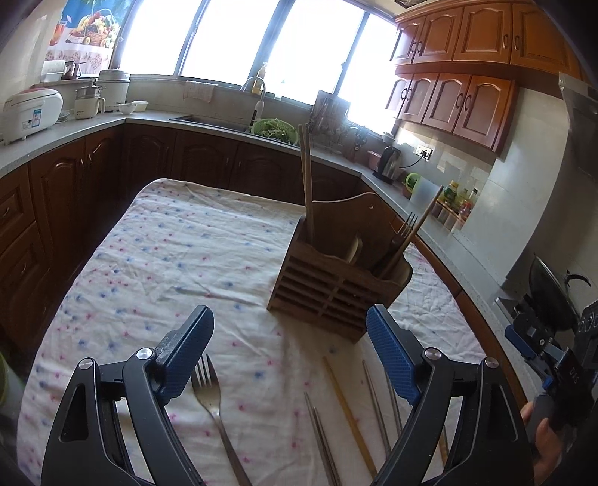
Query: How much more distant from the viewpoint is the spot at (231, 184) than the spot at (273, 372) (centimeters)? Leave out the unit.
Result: 102.8
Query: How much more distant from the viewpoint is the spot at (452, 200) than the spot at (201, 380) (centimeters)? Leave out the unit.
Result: 91.7
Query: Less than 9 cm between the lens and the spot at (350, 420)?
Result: no
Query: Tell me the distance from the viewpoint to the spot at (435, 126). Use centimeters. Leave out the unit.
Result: 101.6
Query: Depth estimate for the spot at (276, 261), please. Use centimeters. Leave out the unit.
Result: 41.0
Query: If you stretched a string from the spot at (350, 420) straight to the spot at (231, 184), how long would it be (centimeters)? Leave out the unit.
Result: 125.8
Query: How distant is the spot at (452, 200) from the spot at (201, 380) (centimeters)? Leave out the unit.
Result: 148.0
